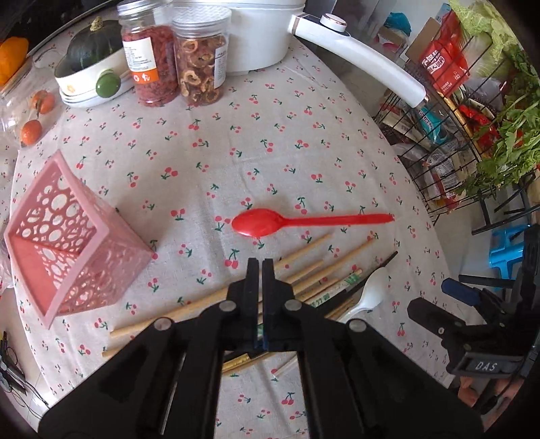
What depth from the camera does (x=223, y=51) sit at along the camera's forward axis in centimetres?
16.3

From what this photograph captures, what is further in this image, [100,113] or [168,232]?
[100,113]

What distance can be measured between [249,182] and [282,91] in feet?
0.510

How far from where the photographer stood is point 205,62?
16.5cm

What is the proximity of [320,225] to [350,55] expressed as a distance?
0.725 feet

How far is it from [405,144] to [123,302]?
536 mm

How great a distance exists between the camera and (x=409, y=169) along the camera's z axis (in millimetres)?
376

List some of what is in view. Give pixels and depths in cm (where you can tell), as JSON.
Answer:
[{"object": "squash", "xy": [96, 46]}, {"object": "pink perforated basket", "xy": [68, 243]}, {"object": "white pot", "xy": [256, 36], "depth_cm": 18.6}, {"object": "red plastic spoon", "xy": [270, 221], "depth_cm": 18.4}]

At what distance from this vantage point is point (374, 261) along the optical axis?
0.653 ft

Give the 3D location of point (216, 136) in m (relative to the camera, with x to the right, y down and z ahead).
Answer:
(-0.049, -0.083, 0.213)

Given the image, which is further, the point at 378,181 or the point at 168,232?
the point at 378,181

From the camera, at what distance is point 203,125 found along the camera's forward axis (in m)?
0.215

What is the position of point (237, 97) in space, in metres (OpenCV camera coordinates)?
(-0.030, -0.149, 0.238)

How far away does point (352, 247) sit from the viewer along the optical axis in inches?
7.90

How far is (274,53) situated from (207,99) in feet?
0.405

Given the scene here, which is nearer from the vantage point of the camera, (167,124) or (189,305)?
(189,305)

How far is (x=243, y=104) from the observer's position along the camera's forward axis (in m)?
0.235

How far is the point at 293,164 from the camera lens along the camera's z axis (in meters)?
0.220
